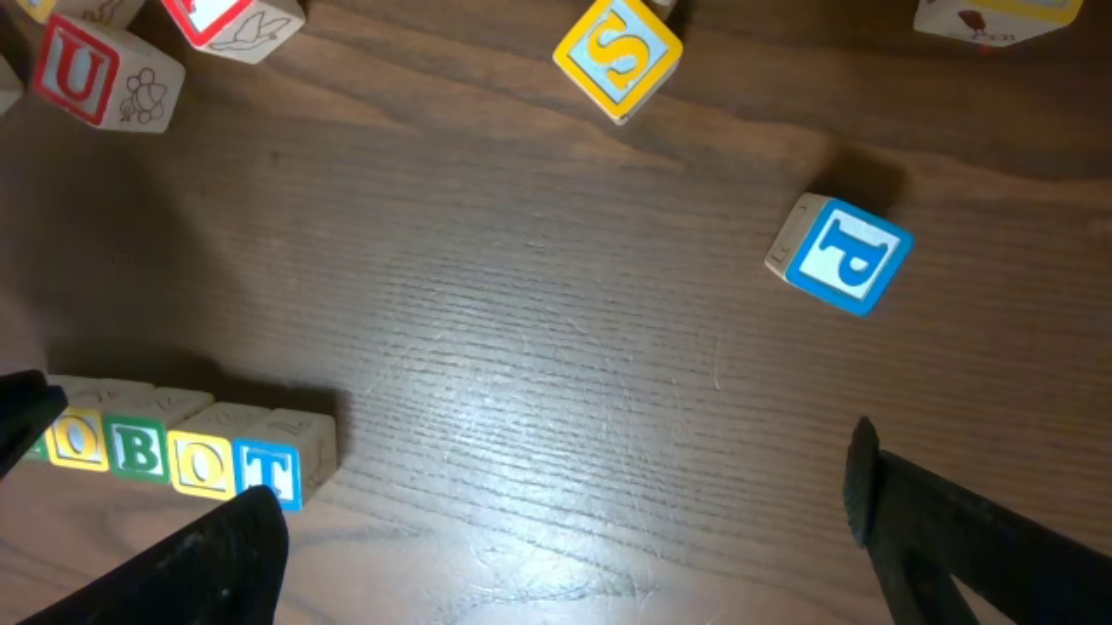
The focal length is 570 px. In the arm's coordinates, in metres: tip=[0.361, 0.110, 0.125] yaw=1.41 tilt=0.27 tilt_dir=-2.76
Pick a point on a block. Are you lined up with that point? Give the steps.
Block: at (840, 250)
Spot straight below the gripper: (600, 332)
Error right in the image ≈ 0.077 m
Error up in the image ≈ 0.037 m
Image right, in the arm's axes = (cos(yaw), sin(yaw)) = (cos(1.41), sin(1.41)) = (0.160, 0.987)
Image up, in the arm's axes = (-sin(yaw), cos(yaw)) = (-0.987, 0.160)
Move = error right * image right + error up * image up = 0.077 * (0.160, 0.987) + 0.037 * (-0.987, 0.160) = (-0.024, 0.082) m
Target = tip + move = (0.361, 0.110) + (-0.024, 0.082) = (0.337, 0.192) m
Distance to move = sqrt((-0.024)^2 + 0.082^2) = 0.085 m
Lined up (within 0.02 m)? 0.085 >= 0.02, so no
